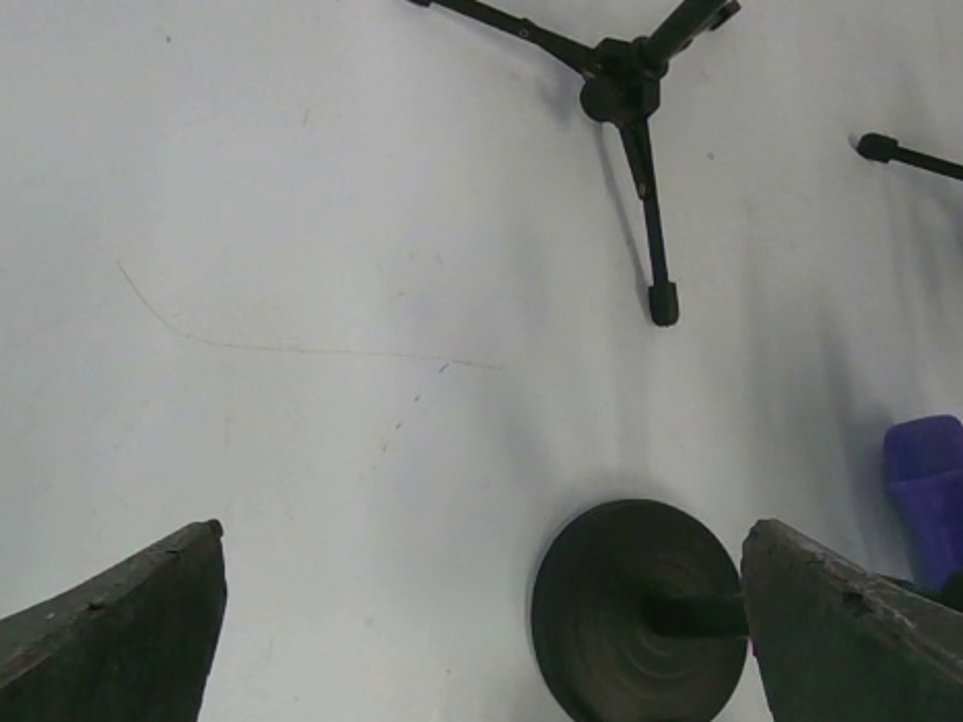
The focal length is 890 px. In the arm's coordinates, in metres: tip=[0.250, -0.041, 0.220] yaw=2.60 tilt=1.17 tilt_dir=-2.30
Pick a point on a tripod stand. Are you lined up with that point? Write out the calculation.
Tripod stand: at (621, 69)
Going straight down, the gripper lands at: (259, 609)
Gap right in the image ≈ 0.151 m
Gap up in the image ≈ 0.258 m
Image right, in the arm's axes = (cos(yaw), sin(yaw)) = (cos(2.60), sin(2.60)) = (-0.857, 0.516)
Image up, in the arm's axes = (-sin(yaw), cos(yaw)) = (-0.516, -0.857)
Move = gap right × image right + gap up × image up = 0.151 × (-0.857, 0.516) + 0.258 × (-0.516, -0.857) = (-0.263, -0.143) m
Goal = tip + move = (0.250, -0.041) + (-0.263, -0.143) = (-0.013, -0.184) m
Distance to move = √((-0.263)² + (-0.143)²) = 0.299 m
Lined up (within 0.02 m)? 0.299 ≥ 0.02, so no
